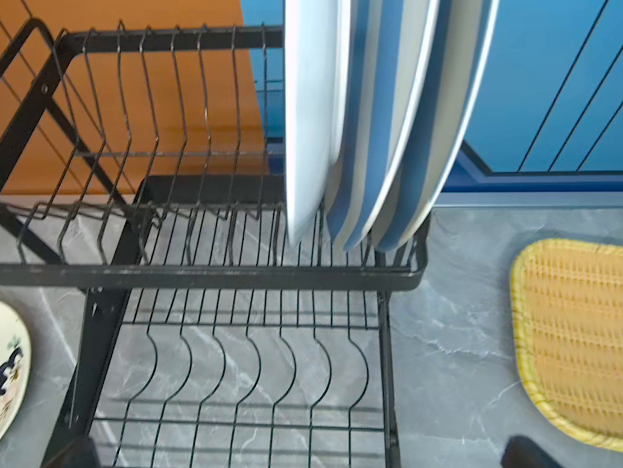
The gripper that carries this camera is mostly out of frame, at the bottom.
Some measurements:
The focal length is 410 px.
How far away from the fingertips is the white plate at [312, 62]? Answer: Estimated at 4.6 in.
